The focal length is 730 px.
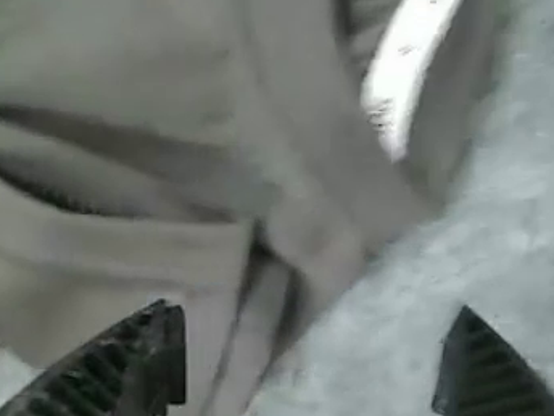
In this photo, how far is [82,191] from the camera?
163mm

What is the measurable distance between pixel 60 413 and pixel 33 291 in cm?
6.6

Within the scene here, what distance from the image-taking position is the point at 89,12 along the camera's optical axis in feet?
0.499

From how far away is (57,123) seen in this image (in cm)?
16.0

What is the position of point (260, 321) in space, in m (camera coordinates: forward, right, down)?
(0.168, -0.004, 0.026)

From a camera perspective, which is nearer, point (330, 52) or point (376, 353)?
point (330, 52)

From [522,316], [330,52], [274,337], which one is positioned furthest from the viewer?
[522,316]

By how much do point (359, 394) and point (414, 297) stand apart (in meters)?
0.034

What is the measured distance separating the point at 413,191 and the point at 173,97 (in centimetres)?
5.5

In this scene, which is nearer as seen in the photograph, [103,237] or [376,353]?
[103,237]

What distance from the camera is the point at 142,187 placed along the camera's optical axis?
164 mm

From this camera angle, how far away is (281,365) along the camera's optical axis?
0.204 m

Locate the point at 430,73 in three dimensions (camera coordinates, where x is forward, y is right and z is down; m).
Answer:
(0.155, 0.032, -0.028)

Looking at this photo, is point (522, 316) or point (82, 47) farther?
point (522, 316)

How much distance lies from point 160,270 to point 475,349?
6.7 centimetres

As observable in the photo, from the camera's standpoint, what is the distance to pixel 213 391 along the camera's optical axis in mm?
170

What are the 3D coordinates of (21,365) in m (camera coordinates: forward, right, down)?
(0.204, -0.073, 0.045)

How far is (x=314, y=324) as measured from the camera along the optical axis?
0.653 feet

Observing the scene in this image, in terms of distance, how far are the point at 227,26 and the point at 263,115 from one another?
0.064 ft

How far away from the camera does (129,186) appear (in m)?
0.163

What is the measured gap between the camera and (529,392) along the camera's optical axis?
0.358ft

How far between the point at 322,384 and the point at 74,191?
91 mm

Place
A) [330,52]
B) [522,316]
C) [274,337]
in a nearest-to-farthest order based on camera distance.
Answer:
1. [330,52]
2. [274,337]
3. [522,316]
